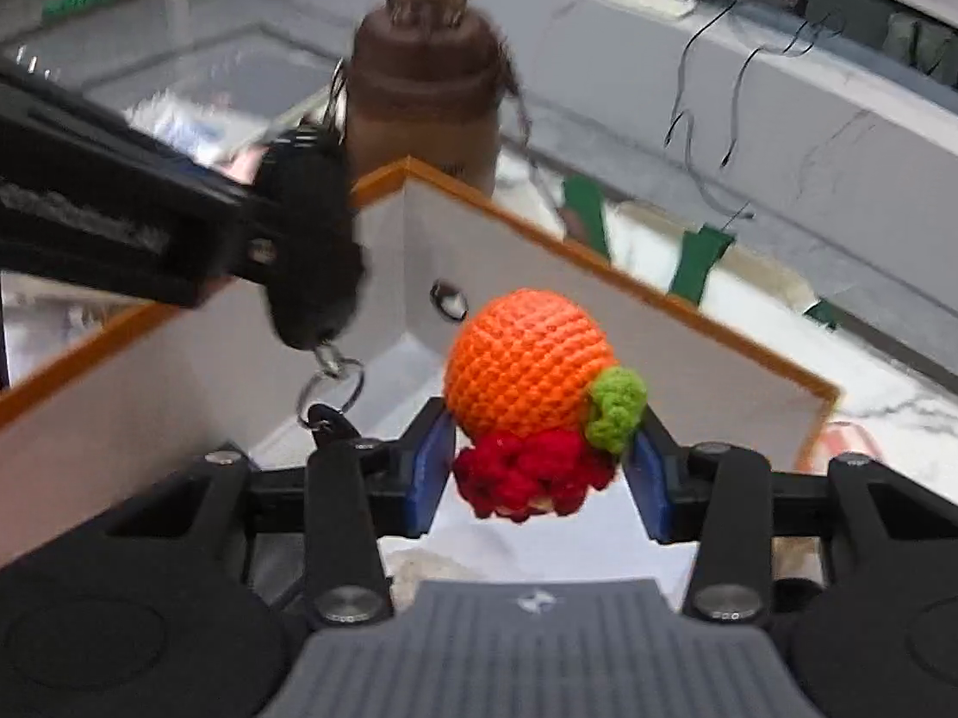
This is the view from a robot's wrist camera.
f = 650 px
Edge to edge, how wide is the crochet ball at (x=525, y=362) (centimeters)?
Probably around 3.6 centimeters.
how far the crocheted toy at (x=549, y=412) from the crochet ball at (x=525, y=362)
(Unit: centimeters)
roughly 1.1 centimeters
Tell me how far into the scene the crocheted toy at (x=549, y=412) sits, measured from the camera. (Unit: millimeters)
Maybe 125 millimeters.
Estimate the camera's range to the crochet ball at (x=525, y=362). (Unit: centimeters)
12.9 centimeters, roughly.
